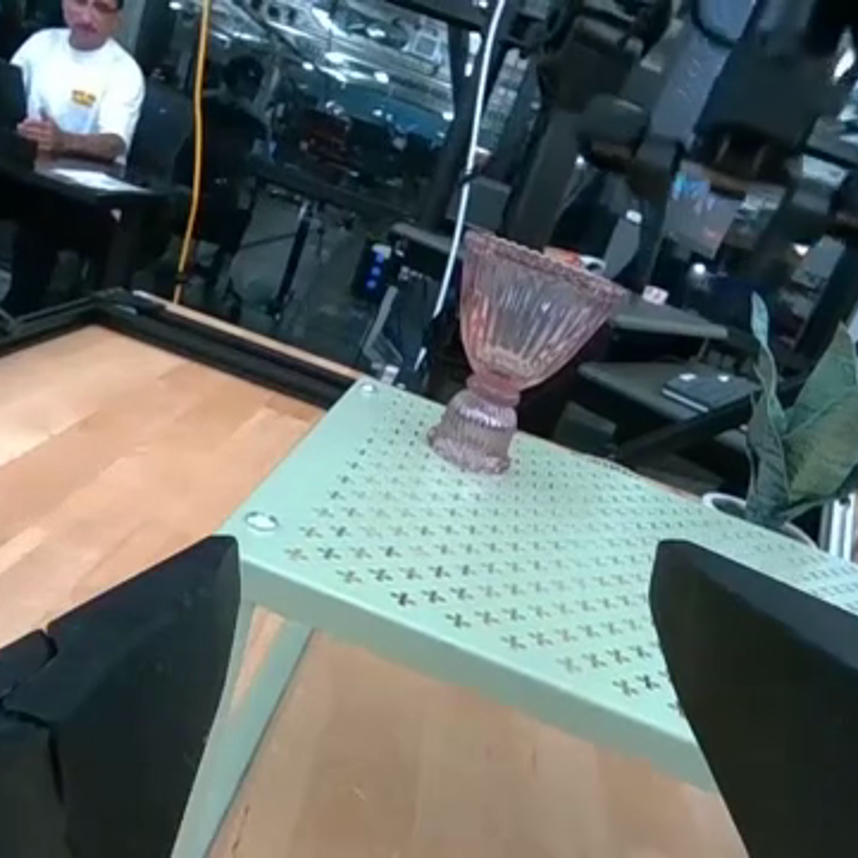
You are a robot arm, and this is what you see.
Along the tool axis, the pale green perforated rectangular board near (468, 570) sits beyond the tool tip by 11.4 centimeters.
Reaching the pink stemmed holder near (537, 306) means the fingers travel 5.2 centimeters right, 0.2 centimeters up and 19.8 centimeters forward.
Measured against the claw, the pale green perforated rectangular board lies right.
